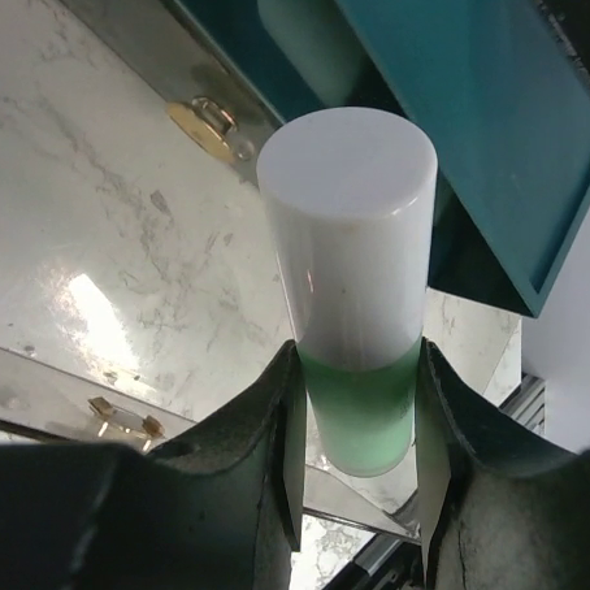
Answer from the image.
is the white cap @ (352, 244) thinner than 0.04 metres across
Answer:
yes
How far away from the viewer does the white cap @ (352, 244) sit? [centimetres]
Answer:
8.5
